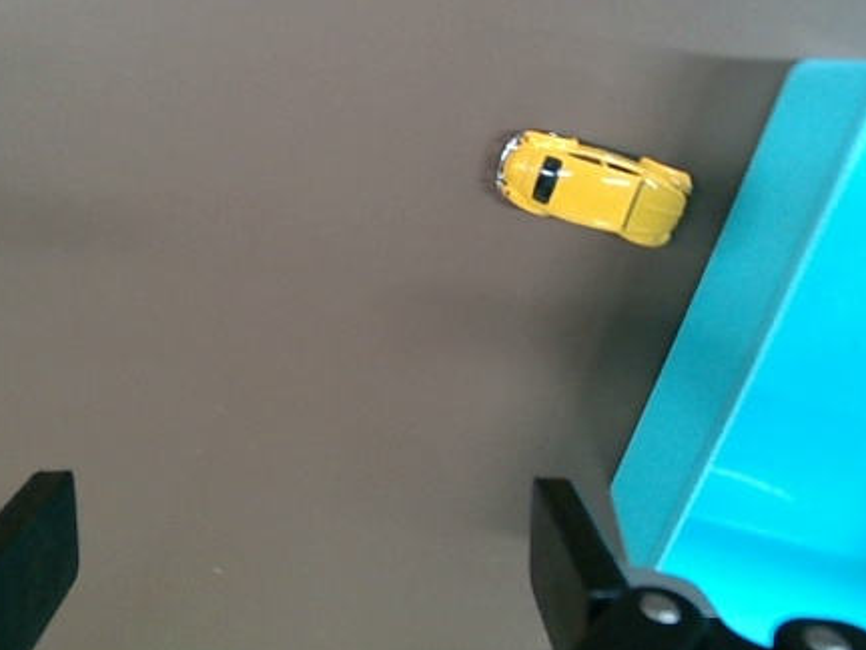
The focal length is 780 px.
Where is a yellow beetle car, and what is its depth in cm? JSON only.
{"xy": [568, 179], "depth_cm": 42.2}
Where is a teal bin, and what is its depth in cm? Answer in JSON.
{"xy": [808, 474], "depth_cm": 50.8}
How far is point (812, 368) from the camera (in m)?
0.487
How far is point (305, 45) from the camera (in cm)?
44.1
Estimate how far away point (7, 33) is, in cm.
44.3
